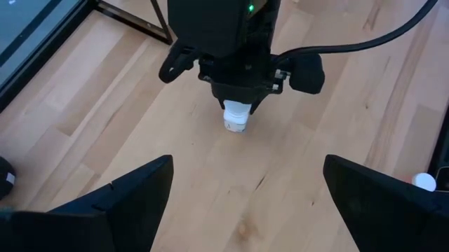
- The gripper needs to line up with the white cap located at (x=423, y=180); what side-to-side move does that take?
- right 0.260 metres
- Hey, is the hand aimed at the white bottle located at (x=236, y=115) to within about 0.03 metres?
- no
- By how much should the gripper move forward to bring its tips level with the white cap located at (x=423, y=180)?
- 0.170 metres
- Compute the up-down displacement of the white cap located at (x=423, y=180) from the gripper's pointing axis in the tool frame.
- down 0.118 metres
- how far ahead of the gripper tips is the white bottle located at (x=236, y=115) along its axis
- 0.220 metres
